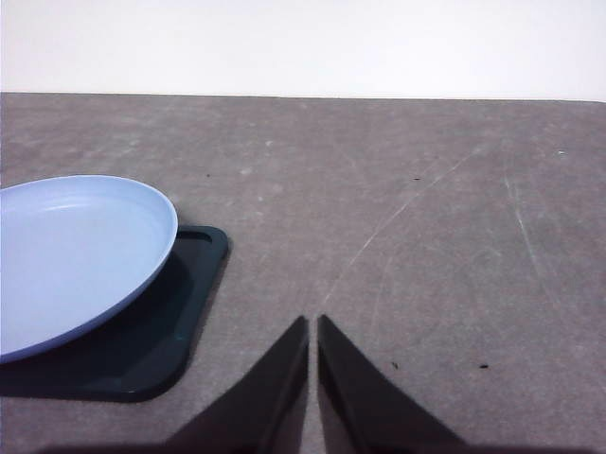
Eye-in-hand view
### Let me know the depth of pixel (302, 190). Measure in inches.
17.3in

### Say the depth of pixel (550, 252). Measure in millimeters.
353mm

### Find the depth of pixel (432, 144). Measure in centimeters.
54.2cm

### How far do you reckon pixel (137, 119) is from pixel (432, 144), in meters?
0.404m

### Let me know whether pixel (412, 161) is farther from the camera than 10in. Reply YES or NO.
YES

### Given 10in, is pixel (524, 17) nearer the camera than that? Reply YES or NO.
NO

